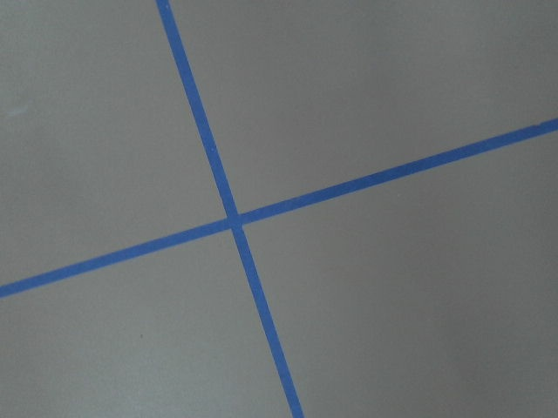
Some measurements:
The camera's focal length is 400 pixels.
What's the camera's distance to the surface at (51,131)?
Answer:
About 13.2 in
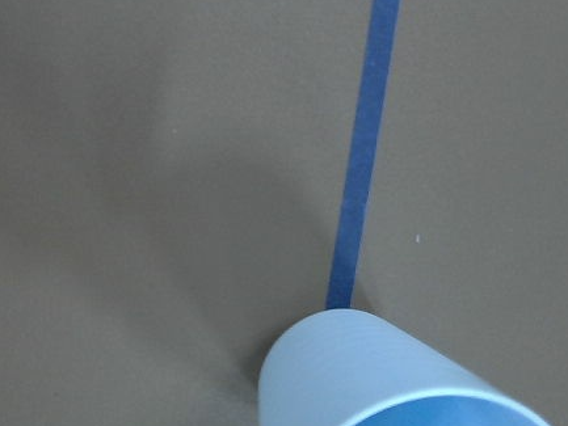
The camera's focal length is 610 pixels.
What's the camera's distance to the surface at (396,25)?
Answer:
About 8.5 in
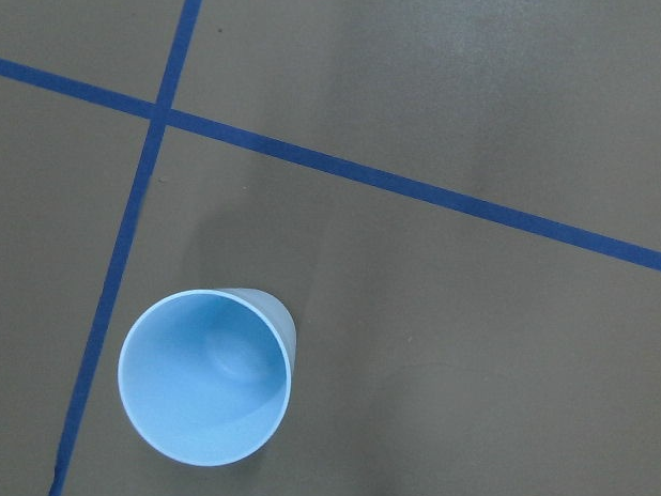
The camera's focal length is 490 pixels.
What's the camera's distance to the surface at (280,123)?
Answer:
About 11.4 in
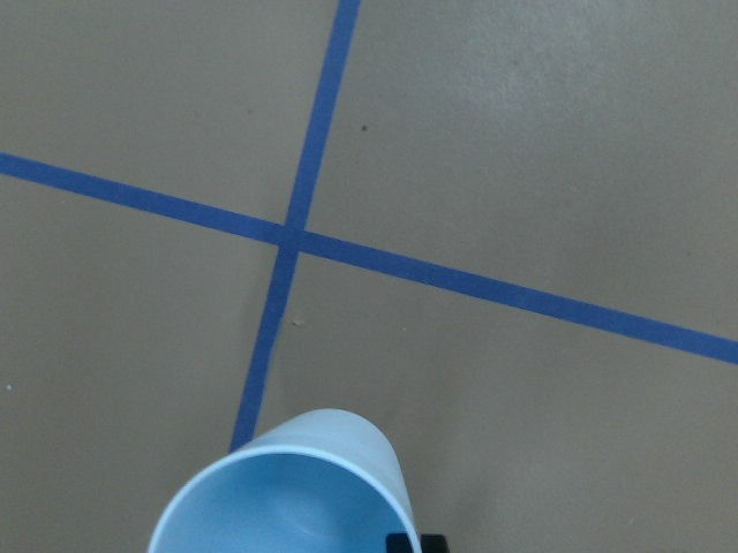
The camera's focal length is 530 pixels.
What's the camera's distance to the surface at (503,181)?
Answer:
About 9.4 in
